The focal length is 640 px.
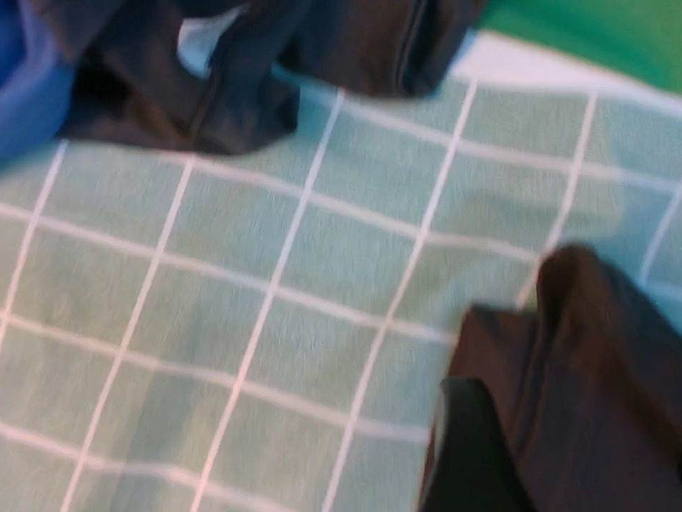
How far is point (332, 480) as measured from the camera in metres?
0.237

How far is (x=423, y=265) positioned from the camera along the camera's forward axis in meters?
0.240

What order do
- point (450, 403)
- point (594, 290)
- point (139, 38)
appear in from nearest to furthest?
point (450, 403) → point (139, 38) → point (594, 290)

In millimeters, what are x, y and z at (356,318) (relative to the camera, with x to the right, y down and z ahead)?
(6, 24, 239)

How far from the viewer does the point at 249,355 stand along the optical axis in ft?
0.781

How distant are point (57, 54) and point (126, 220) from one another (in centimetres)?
6.7

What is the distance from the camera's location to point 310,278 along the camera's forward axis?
23.9 cm

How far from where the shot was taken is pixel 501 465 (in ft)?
0.293

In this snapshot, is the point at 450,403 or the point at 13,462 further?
the point at 13,462

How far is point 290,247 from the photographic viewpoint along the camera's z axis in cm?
24.0

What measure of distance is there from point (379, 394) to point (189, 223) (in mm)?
95

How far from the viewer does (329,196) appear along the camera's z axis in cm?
24.1

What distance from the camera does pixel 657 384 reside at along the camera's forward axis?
0.232 metres

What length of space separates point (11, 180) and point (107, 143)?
3.8cm

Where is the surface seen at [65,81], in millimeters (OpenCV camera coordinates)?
(-86, -55, 203)

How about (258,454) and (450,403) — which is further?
(258,454)

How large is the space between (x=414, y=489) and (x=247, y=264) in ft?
0.342

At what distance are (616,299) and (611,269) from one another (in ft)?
0.037

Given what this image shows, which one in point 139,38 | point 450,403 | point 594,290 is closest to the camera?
point 450,403

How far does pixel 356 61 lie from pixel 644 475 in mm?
186

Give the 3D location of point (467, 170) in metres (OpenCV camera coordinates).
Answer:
(0.048, -0.032, 0.242)

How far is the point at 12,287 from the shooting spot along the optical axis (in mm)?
238
